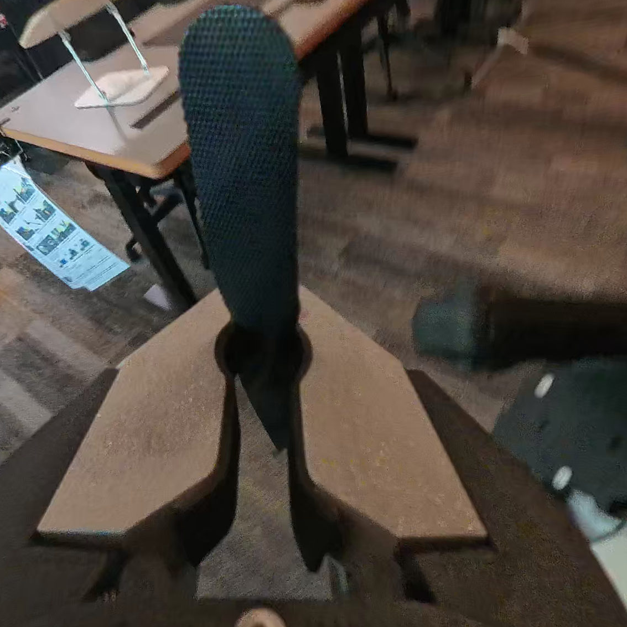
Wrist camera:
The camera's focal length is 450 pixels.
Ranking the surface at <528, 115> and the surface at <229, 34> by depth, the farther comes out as the surface at <528, 115>.
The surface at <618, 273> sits 1.48 meters from the camera.
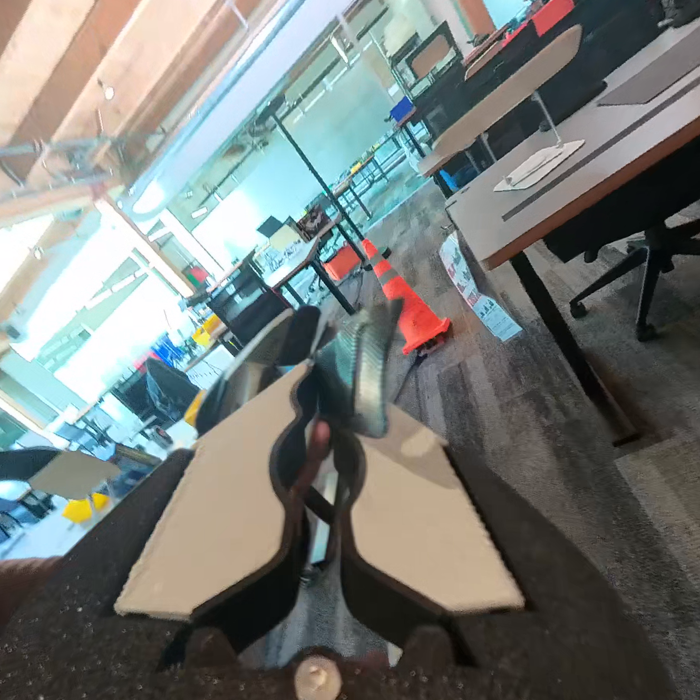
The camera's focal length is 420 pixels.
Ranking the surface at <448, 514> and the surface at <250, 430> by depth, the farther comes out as the surface at <250, 430>.
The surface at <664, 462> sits 1.21 meters from the camera.
